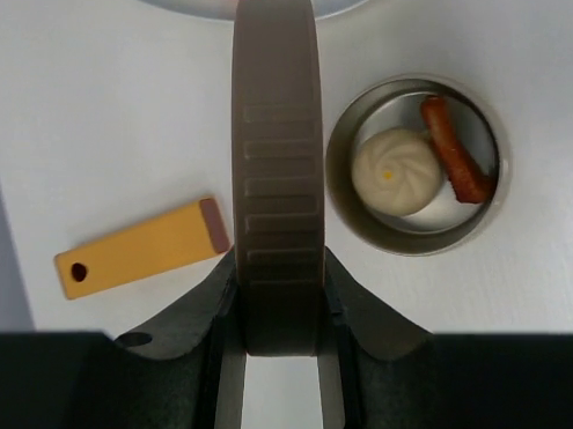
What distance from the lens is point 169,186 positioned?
42.4 cm

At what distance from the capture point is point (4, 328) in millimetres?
563

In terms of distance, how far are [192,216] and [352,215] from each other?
14.6 centimetres

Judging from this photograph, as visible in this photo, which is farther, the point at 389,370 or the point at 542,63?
the point at 542,63

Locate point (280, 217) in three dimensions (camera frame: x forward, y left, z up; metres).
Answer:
(0.105, 0.001, -0.001)

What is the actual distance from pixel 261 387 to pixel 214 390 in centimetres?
35.6

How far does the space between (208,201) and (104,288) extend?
147mm

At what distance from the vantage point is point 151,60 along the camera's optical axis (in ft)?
1.357

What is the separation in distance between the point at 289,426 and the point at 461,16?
0.353 metres

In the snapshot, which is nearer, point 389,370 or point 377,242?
point 389,370

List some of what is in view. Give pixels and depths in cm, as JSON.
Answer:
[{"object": "lunch box", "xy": [417, 242], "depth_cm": 30.7}, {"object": "sausage", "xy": [455, 149], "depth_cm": 27.2}, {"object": "beige bun", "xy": [397, 170], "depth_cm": 28.5}, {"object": "lid", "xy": [278, 126], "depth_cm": 10.3}, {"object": "flat yellow slab", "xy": [139, 253], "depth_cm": 41.7}]

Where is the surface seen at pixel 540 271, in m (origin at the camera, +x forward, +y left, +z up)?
(0.294, -0.167, -0.037)

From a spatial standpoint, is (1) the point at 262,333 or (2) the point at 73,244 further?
(2) the point at 73,244

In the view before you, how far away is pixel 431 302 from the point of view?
32.9 cm

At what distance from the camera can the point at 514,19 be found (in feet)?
0.919

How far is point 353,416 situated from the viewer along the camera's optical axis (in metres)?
0.068

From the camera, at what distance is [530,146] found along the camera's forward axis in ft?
0.939

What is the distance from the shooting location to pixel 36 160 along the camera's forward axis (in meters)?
0.505
